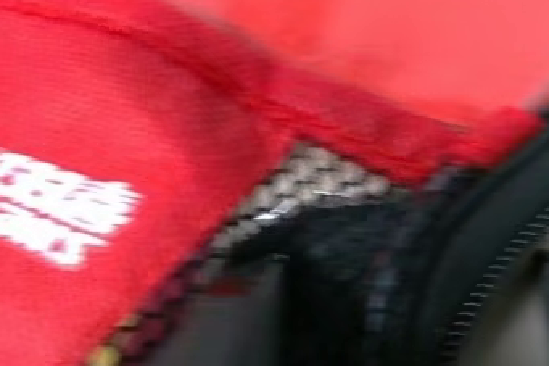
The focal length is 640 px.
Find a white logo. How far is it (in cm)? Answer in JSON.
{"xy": [52, 212], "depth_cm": 9.4}
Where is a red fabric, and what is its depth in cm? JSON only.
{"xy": [70, 71], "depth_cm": 10.2}
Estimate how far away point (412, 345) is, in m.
0.086
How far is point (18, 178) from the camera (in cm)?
9.7
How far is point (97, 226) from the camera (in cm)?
9.3
